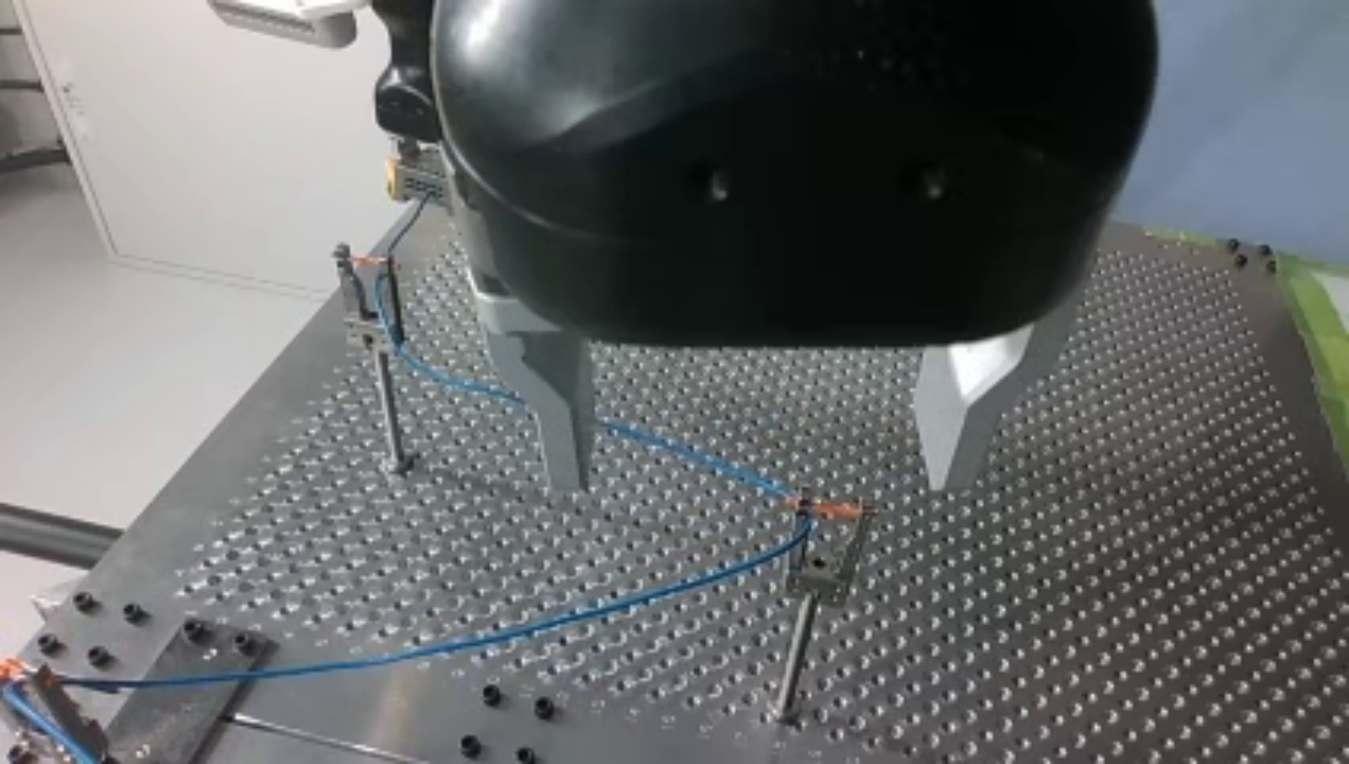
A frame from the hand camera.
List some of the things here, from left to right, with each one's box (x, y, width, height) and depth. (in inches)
1. metal post stand: [334, 245, 80, 229]; 22.7 in
2. blue cable: [375, 274, 417, 223]; 25.8 in

